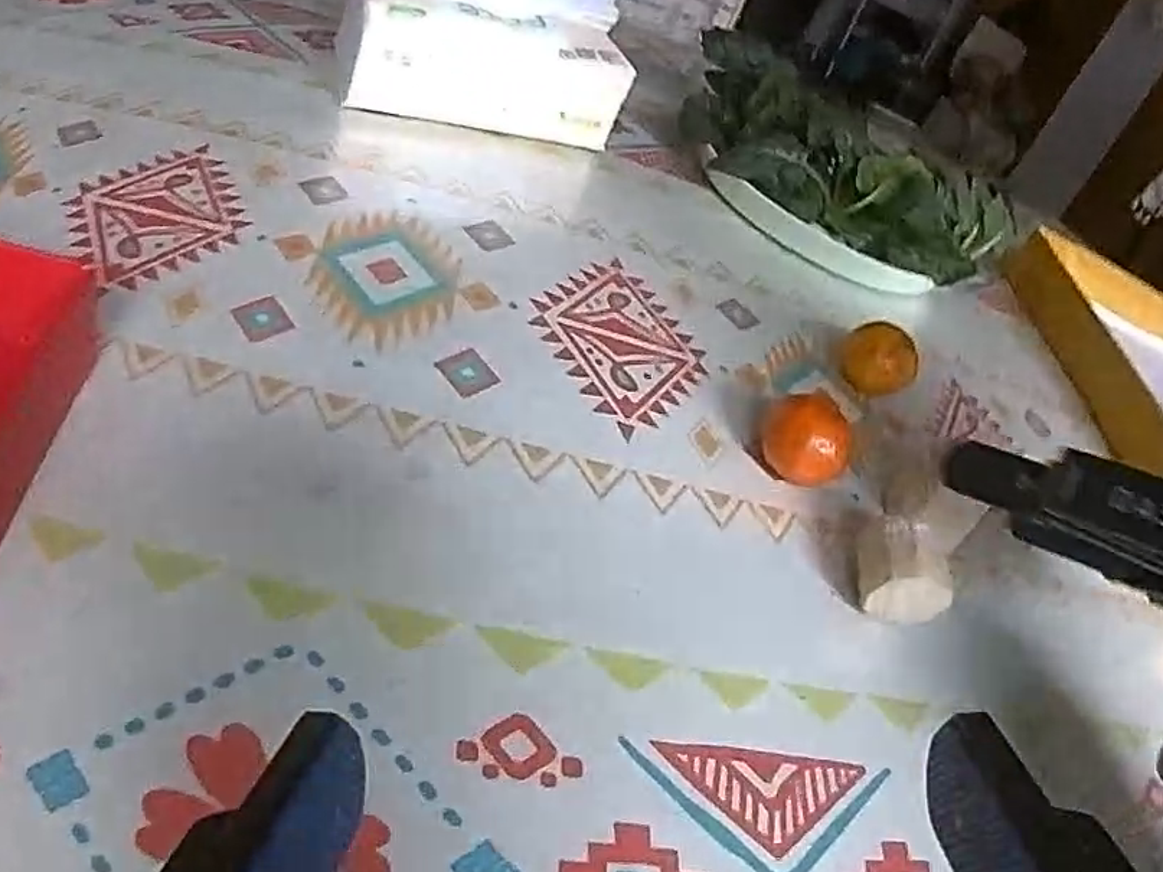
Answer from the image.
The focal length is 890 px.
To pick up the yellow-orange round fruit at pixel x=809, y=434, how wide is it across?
around 3.2 centimetres
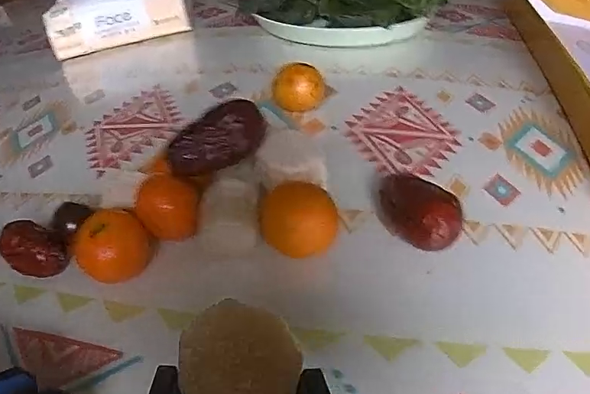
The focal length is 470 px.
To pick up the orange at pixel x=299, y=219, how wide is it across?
around 3.4 centimetres
